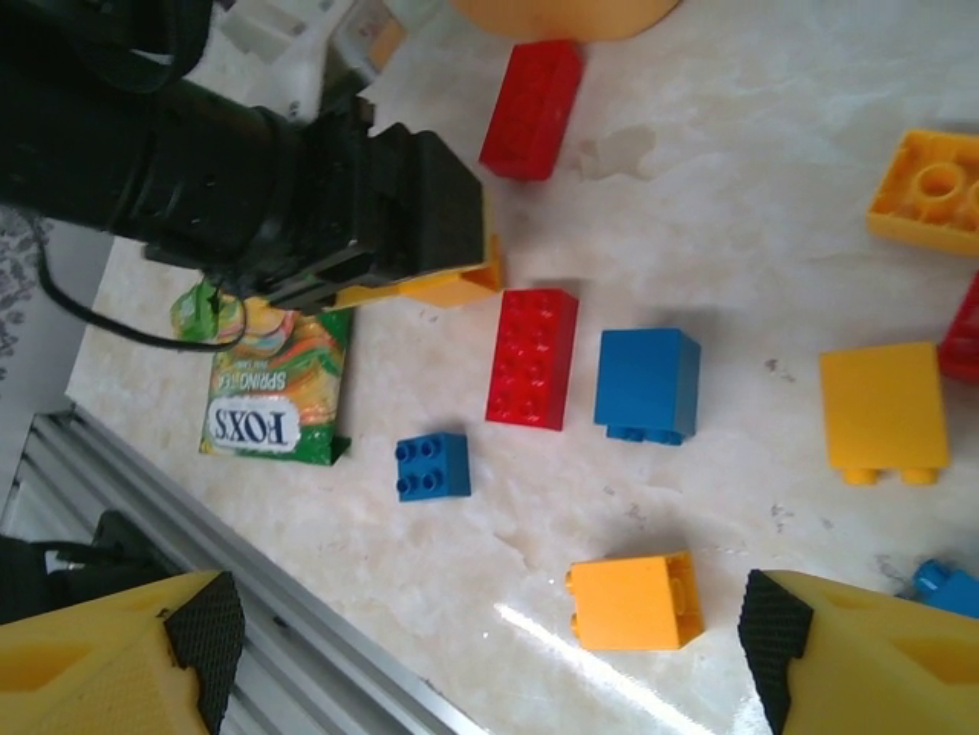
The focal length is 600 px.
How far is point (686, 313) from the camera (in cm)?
25.7
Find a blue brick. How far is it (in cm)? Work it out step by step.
Position in the image: (647, 366)
Edges: (644, 440), (651, 330)
Size in the image = √((651 - 644)² + (440 - 330)²) = 110 px
Physical size ≈ 4.3 cm
Distance = focal length × physical size / size in the image = 600 × 4.3 / 110 = 23.5 cm
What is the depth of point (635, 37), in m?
0.29
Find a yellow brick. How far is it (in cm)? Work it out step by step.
Position in the image: (881, 391)
Edges: (877, 348), (889, 467)
Size in the image = √((889 - 877)² + (467 - 348)²) = 120 px
Physical size ≈ 3.7 cm
Distance = focal length × physical size / size in the image = 600 × 3.7 / 120 = 18.5 cm
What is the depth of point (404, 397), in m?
0.34
